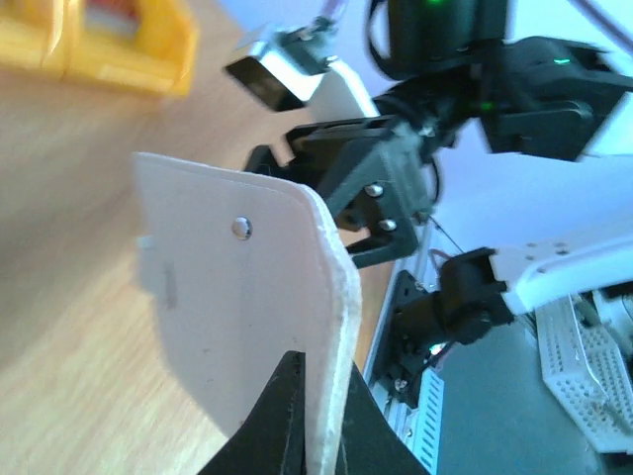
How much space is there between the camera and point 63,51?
1.063 feet

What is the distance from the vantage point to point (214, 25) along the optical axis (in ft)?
1.931

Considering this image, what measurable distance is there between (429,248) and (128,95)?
52.6 centimetres

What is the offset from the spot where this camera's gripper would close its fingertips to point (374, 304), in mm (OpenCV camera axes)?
(79, 57, 413)

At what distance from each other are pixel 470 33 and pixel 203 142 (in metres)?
0.311

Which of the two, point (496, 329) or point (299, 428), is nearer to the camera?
point (299, 428)

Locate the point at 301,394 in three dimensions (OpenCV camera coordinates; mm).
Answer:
(-2, 30, 74)

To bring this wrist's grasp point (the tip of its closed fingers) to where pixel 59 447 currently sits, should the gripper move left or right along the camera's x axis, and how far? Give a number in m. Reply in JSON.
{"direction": "left", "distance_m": 0.153}

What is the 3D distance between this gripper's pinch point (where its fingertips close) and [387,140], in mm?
121

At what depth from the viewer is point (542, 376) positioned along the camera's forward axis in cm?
72.9

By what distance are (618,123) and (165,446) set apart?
367 millimetres

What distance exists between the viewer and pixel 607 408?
0.675 metres

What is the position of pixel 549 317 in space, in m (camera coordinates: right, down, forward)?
(0.508, 0.177, 0.826)

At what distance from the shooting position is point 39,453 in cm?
22.4

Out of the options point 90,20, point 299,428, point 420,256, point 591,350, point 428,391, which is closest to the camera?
point 299,428

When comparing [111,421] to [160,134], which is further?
[160,134]

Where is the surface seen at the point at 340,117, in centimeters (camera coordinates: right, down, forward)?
(1.6, -7.0, 23.0)

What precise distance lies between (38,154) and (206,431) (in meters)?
0.257

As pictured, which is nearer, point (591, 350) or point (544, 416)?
point (544, 416)

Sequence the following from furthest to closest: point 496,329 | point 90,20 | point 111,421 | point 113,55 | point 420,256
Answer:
1. point 496,329
2. point 420,256
3. point 90,20
4. point 113,55
5. point 111,421

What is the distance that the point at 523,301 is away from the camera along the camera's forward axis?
395 mm

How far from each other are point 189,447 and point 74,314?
12.6 cm

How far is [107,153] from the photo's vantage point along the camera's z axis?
35.2 centimetres

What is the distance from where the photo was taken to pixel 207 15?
1.929ft

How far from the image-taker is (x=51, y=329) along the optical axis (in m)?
0.258

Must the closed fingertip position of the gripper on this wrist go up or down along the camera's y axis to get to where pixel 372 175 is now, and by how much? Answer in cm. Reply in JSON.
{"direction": "up", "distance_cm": 6.1}

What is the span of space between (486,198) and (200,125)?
0.520 meters
